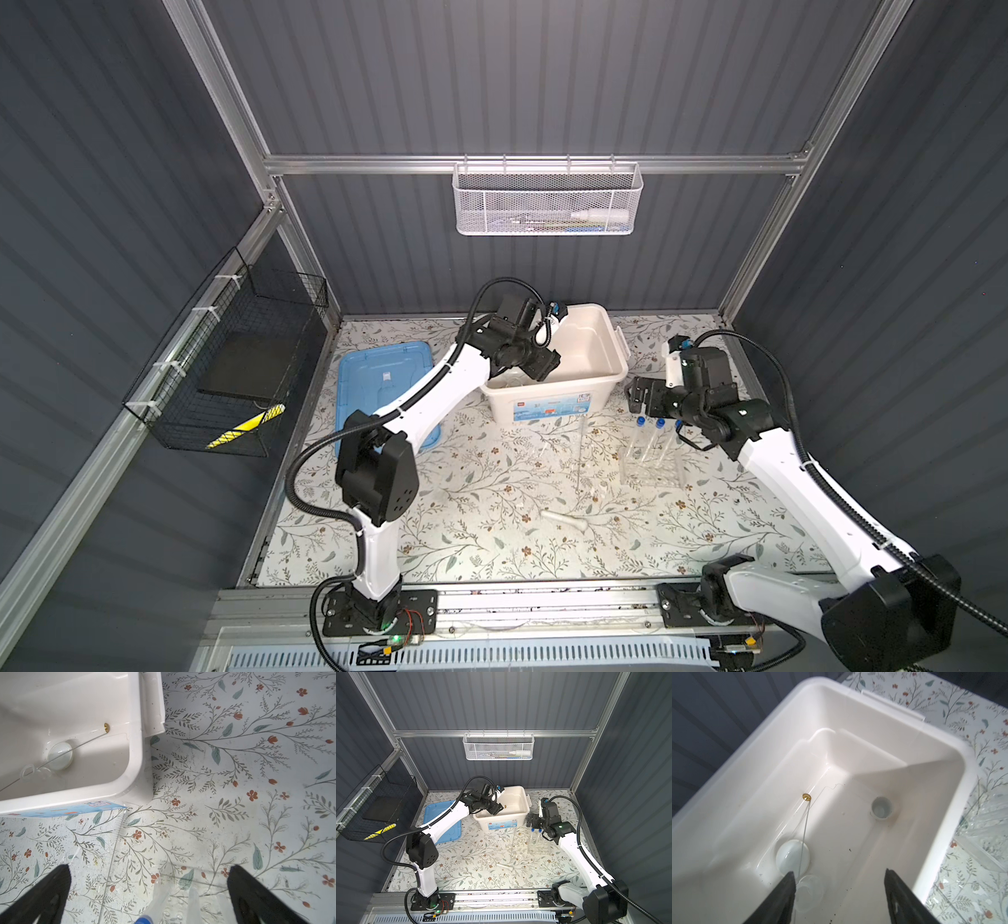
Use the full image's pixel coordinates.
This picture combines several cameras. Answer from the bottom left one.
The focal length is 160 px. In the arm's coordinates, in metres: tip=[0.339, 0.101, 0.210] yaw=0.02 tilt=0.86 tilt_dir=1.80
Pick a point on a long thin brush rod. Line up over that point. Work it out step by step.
Long thin brush rod: at (111, 867)
Spot straight below the gripper: (175, 857)
Offset right in the picture ≈ -0.116 m
Offset up in the picture ≈ -0.016 m
Picture right, in the arm's axes = (cos(yaw), sin(yaw)) = (cos(0.02), sin(0.02)) = (1.000, 0.020)
Picture up, in the arm's axes = (-sin(yaw), cos(yaw)) = (-0.020, 1.000)
Move = offset right * picture right + offset up * picture up = -0.116 * (1.000, 0.020) + (-0.016) * (-0.020, 1.000) = (-0.116, -0.018) m
New position = tip + move = (0.339, 0.101) + (-0.116, -0.018) = (0.223, 0.083) m
Distance to move = sqrt((-0.116)^2 + (-0.018)^2) = 0.117 m
Lined up already (within 0.02 m)? 0.117 >= 0.02, so no
